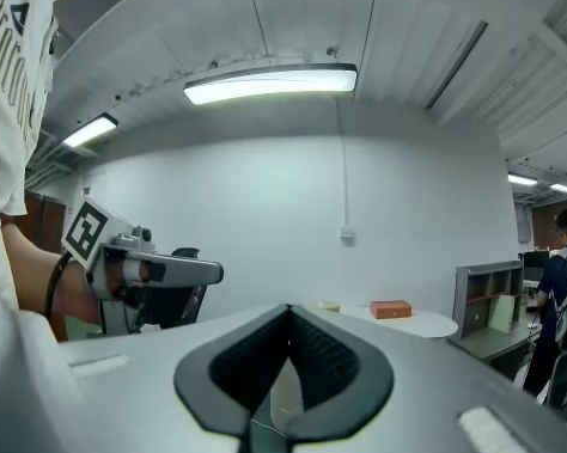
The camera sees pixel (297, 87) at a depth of 1.0 metres.
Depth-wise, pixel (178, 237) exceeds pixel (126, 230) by 1.4 metres.
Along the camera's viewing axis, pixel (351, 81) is 0.9 metres out.
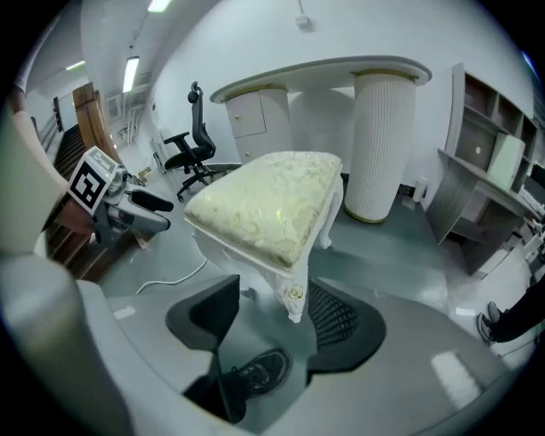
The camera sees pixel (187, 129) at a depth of 1.7 metres.
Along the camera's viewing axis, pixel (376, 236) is 0.6 metres out.
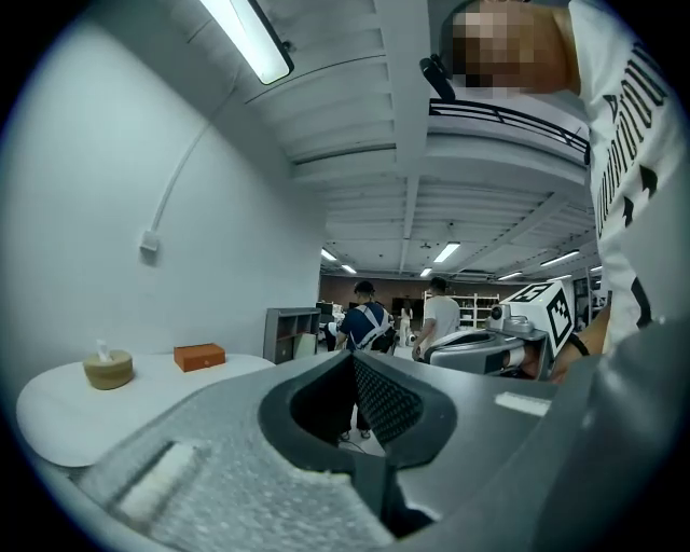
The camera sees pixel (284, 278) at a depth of 1.6 metres.
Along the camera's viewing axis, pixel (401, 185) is 1.8 metres out.
